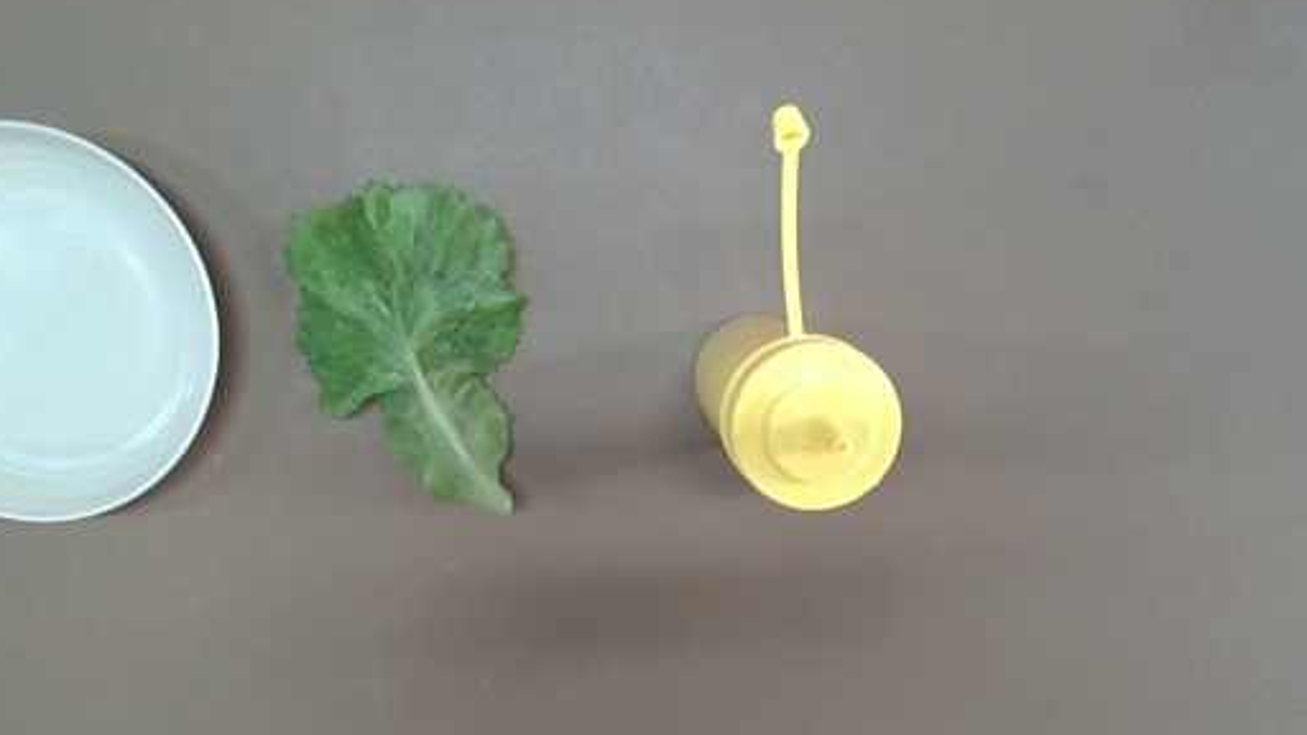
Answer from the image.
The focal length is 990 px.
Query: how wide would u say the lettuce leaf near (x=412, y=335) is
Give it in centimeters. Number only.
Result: 11.3
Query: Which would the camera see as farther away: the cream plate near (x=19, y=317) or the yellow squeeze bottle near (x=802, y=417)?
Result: cream plate
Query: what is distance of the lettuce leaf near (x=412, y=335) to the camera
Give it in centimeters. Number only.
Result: 49.6
